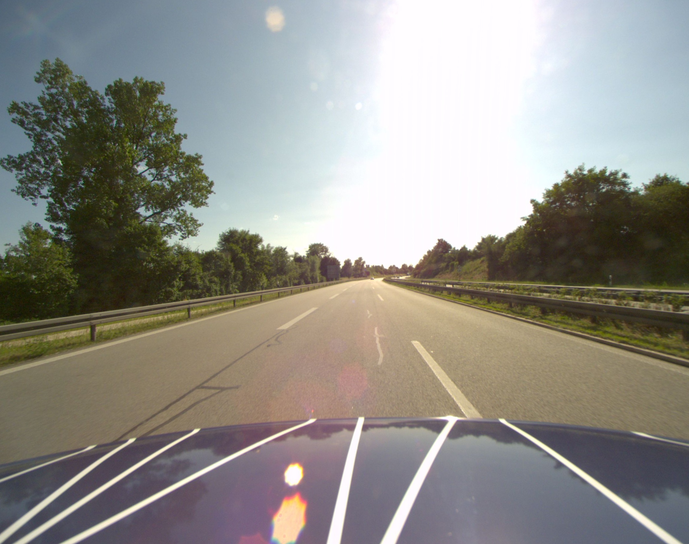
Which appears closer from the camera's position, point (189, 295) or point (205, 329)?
point (205, 329)

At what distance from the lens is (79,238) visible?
119ft

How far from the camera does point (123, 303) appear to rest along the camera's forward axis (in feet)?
101

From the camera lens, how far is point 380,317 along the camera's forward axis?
10976 millimetres

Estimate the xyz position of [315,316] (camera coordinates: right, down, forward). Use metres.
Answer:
(-1.18, 1.94, 11.78)

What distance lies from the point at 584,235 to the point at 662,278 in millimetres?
11506

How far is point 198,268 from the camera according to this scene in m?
41.3

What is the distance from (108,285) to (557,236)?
54.1 metres

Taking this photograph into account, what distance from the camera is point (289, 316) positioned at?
1223cm

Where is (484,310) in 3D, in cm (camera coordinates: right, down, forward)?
(595, 165, 1119)

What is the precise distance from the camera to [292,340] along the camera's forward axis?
7.48m

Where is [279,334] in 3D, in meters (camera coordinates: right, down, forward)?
(-1.94, 1.89, 8.35)

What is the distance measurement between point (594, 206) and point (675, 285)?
1529 centimetres

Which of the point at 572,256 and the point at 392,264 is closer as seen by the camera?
the point at 572,256

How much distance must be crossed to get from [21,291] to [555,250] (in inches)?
2279

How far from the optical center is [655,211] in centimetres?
2346

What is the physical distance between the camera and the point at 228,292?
152ft

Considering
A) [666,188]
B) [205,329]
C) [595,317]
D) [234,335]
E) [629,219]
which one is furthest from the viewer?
[629,219]

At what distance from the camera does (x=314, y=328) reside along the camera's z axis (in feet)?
29.8

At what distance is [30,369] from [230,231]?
2061 inches

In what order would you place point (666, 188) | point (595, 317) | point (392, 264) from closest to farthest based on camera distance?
point (595, 317) → point (666, 188) → point (392, 264)

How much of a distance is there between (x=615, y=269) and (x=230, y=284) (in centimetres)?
5035

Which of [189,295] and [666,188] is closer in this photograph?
[666,188]
